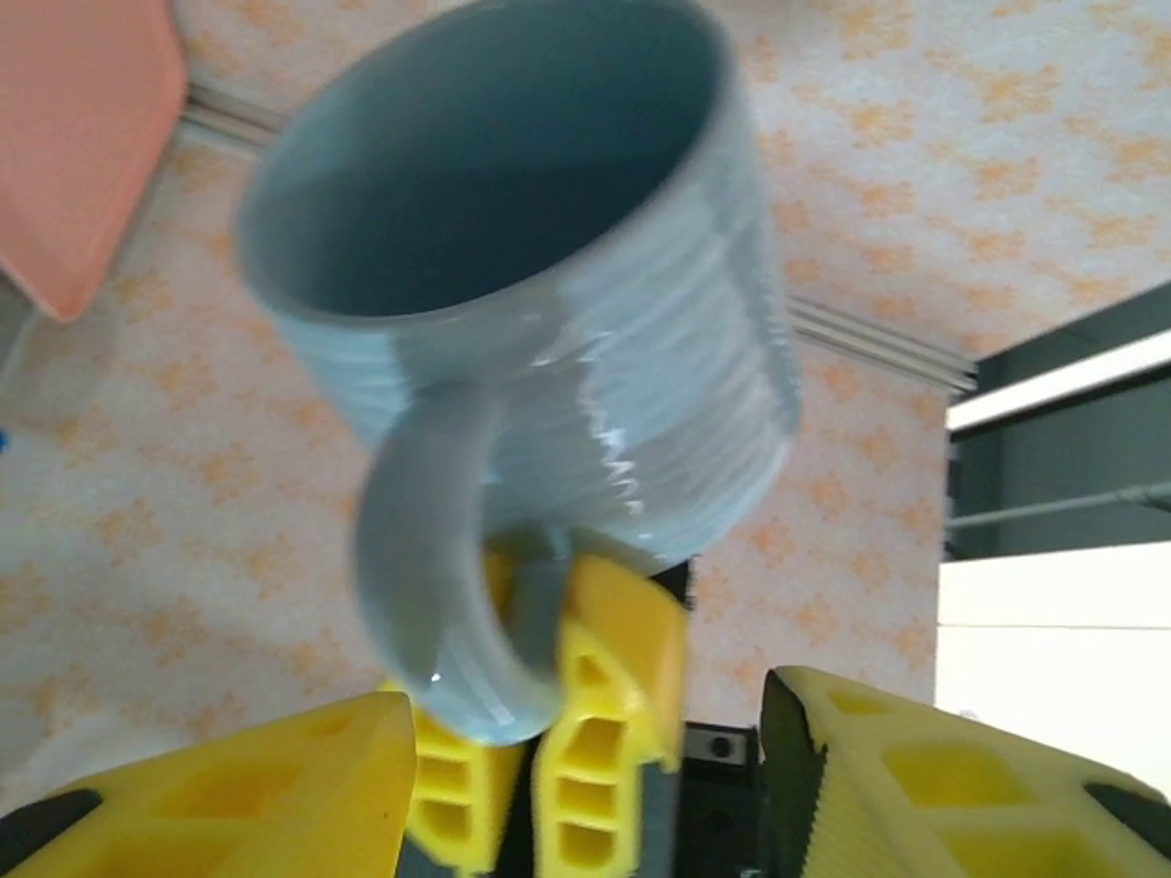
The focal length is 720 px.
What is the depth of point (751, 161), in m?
0.112
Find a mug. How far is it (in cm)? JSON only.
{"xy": [549, 313], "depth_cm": 9.7}
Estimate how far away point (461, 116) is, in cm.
15.9
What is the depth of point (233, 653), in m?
0.625
